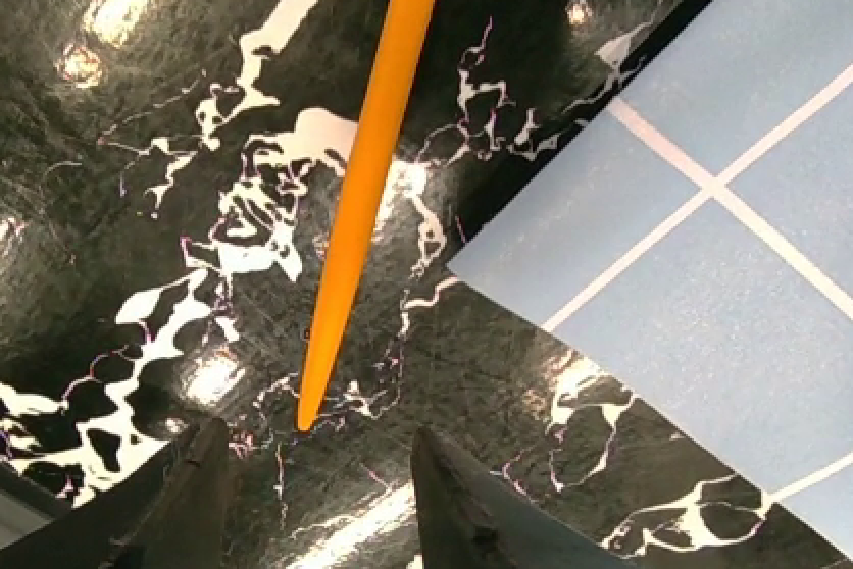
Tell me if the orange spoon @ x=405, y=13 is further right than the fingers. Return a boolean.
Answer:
true
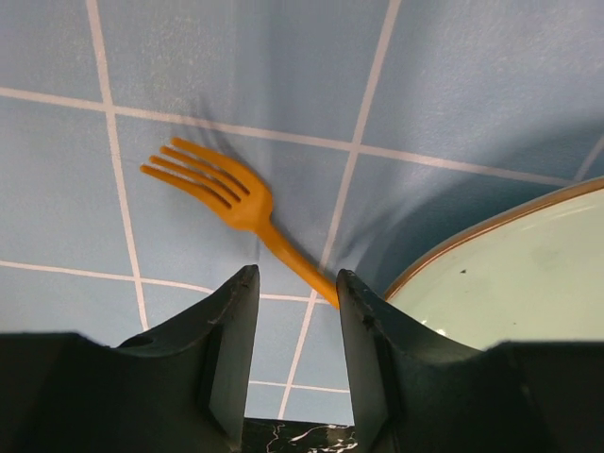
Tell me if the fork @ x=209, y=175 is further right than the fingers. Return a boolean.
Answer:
false
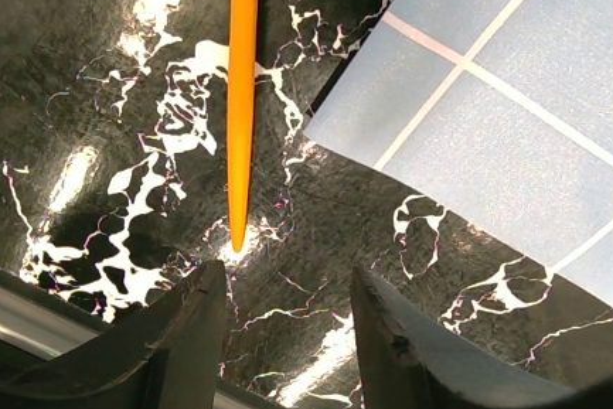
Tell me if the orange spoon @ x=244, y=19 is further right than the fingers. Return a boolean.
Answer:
false
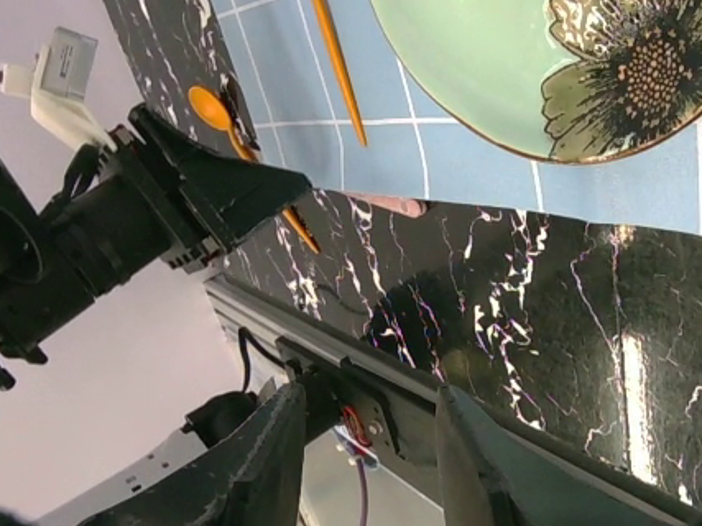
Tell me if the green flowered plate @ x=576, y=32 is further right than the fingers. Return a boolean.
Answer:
true
